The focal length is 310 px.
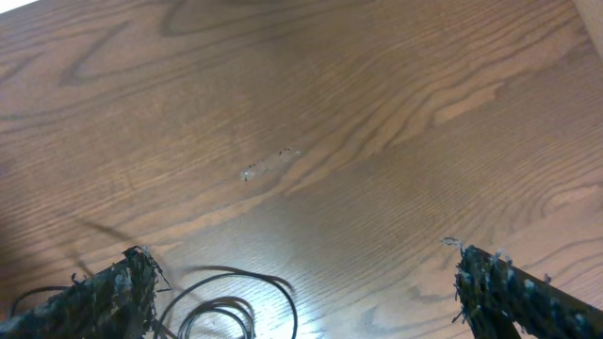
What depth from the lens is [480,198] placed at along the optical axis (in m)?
0.420

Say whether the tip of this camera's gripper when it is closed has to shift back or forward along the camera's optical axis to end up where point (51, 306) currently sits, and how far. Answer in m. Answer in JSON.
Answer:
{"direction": "back", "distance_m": 0.031}

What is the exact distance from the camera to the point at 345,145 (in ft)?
1.334

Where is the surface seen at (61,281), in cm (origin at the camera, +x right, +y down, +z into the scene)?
(-28.6, 13.7, 36.5)

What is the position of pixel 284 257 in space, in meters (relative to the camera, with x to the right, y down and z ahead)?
(-0.019, 0.115, 0.391)

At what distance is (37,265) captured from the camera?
36.4cm

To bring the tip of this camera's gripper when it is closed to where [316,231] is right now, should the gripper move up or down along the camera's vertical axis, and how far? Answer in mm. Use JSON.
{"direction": "down", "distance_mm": 47}

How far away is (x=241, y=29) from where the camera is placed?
0.403 m

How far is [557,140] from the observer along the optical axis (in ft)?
1.431

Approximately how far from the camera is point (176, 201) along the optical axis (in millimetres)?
383

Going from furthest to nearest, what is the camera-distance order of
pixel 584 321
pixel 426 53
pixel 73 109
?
pixel 426 53 > pixel 73 109 > pixel 584 321

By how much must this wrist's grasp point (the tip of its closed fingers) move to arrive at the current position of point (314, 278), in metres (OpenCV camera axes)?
(0.020, 0.107, 0.299)

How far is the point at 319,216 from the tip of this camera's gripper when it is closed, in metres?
0.306

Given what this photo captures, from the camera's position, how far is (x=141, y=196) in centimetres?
37.9

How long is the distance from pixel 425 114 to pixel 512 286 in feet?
1.266

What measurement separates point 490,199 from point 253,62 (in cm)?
37.3

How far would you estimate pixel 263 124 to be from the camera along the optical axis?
398 mm

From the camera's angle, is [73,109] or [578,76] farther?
[578,76]

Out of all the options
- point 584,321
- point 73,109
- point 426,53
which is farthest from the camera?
point 426,53

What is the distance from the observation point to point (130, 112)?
0.384 metres

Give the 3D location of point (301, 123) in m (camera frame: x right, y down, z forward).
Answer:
(0.003, -0.058, 0.403)

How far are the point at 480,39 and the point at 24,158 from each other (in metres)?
0.623

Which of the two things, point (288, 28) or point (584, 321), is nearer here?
point (584, 321)

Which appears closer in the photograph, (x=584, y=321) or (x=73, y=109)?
(x=584, y=321)

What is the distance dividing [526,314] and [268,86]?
0.375 meters

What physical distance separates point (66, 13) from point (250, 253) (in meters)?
0.383

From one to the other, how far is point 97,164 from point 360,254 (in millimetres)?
352
